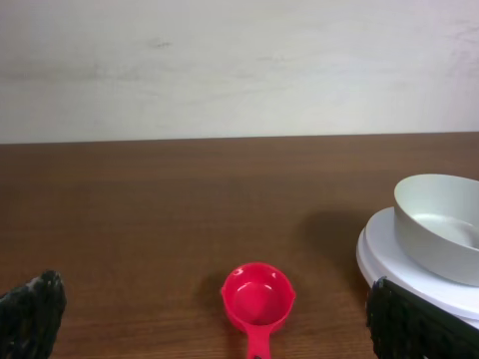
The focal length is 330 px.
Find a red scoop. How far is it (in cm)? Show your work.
Position in the image: (257, 293)
Edge pixels: (223, 296), (282, 322)
Size in the image = √((282 − 223)² + (322 − 296)²) = 64 px
True size ≈ 5.4 cm
Depth = focal length × true size ÷ size in the image = 330 × 5.4 ÷ 64 = 27.8 cm
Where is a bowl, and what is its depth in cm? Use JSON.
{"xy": [466, 224], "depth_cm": 32.4}
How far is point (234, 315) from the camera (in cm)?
25.8
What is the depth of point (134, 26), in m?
0.528
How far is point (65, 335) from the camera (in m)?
0.266
